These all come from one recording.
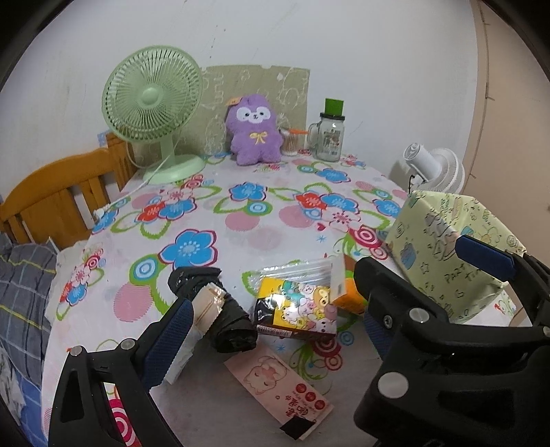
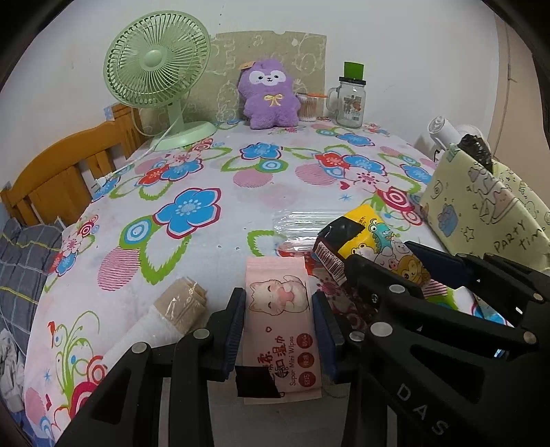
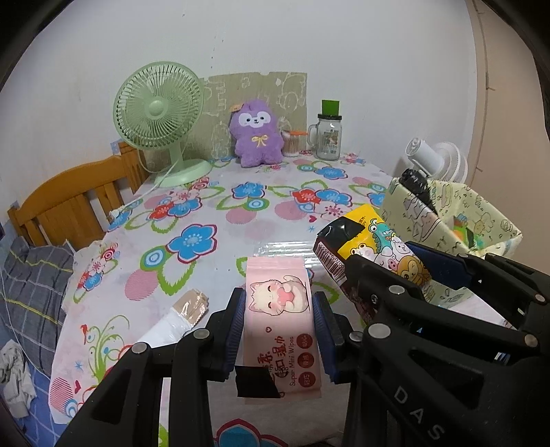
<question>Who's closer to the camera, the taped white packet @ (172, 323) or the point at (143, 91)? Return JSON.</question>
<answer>{"result": "taped white packet @ (172, 323)"}</answer>
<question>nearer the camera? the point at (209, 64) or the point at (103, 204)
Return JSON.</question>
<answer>{"result": "point at (209, 64)"}</answer>
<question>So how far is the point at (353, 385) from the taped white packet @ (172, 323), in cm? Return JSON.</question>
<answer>{"result_cm": 18.8}</answer>
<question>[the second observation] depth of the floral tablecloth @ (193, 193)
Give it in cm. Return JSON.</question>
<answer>{"result_cm": 25.2}</answer>
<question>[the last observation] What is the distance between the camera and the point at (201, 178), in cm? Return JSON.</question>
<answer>{"result_cm": 51.1}</answer>
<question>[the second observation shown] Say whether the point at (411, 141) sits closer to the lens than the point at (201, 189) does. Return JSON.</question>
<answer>{"result": false}</answer>
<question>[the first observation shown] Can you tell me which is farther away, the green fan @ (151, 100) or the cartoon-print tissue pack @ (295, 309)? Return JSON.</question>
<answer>{"result": "green fan"}</answer>
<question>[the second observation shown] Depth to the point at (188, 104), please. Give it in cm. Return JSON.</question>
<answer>{"result_cm": 47.4}</answer>
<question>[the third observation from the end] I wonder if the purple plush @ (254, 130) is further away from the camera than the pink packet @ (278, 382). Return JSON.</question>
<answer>{"result": true}</answer>
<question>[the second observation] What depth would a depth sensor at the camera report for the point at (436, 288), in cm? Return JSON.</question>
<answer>{"result_cm": 14.5}</answer>
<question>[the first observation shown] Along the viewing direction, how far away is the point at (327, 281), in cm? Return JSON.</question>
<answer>{"result_cm": 23.2}</answer>
